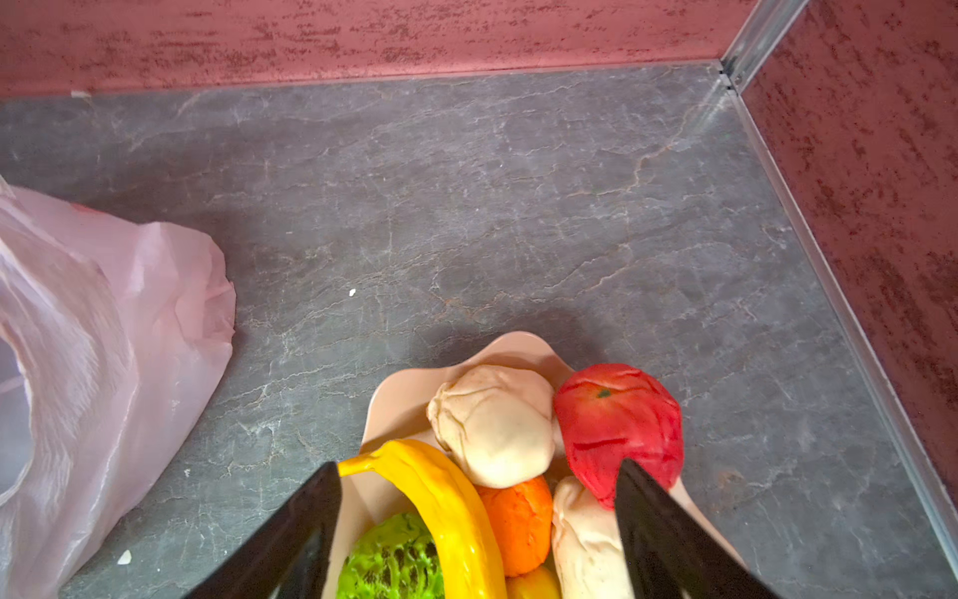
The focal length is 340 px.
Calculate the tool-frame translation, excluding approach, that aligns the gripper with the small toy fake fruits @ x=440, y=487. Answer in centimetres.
1.6 centimetres left, 8.1 centimetres down

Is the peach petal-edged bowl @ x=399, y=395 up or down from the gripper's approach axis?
down

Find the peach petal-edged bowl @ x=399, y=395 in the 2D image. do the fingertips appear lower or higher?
lower

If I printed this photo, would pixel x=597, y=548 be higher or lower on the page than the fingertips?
lower

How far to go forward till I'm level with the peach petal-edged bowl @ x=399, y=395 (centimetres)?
11.5 centimetres

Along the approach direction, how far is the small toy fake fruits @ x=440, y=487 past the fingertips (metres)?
0.055 metres

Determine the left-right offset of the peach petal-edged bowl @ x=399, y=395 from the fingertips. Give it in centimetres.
4.8 centimetres left

